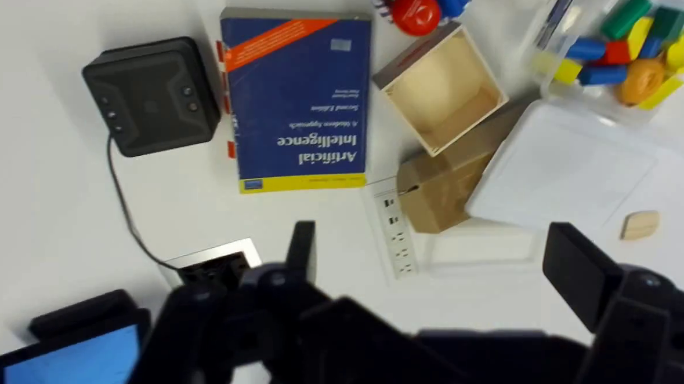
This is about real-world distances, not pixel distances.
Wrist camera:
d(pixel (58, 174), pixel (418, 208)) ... 0.53 metres
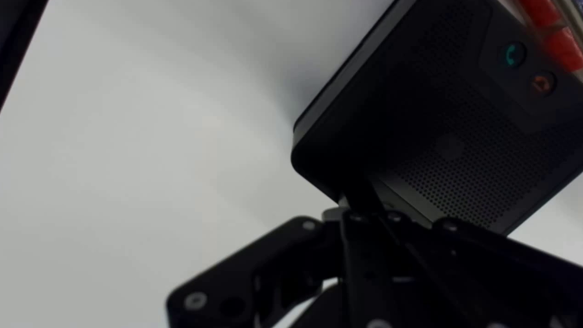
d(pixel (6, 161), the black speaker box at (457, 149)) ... 0.32 metres
